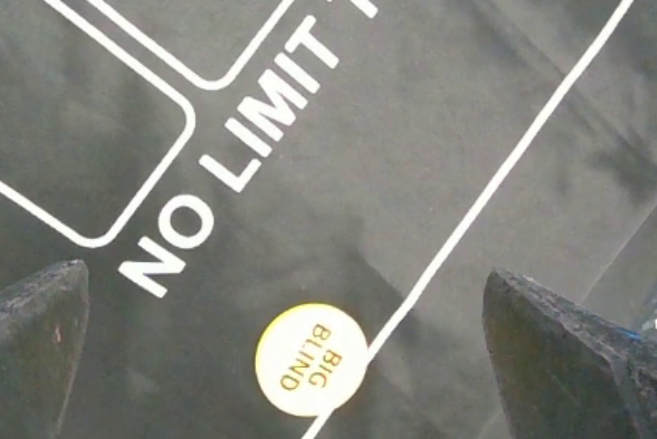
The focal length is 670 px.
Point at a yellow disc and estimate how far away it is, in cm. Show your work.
Pixel: (309, 359)
Edge pixels: (302, 418), (316, 302)
Span in the image = √((316 - 302)² + (418 - 302)²) = 117 px
Actual span ≈ 5.3 cm
Distance from the camera = focal length × actual span / span in the image = 670 × 5.3 / 117 = 30.4 cm
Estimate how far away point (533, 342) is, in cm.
12.0
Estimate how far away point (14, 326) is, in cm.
11.1
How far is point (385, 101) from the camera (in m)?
0.291
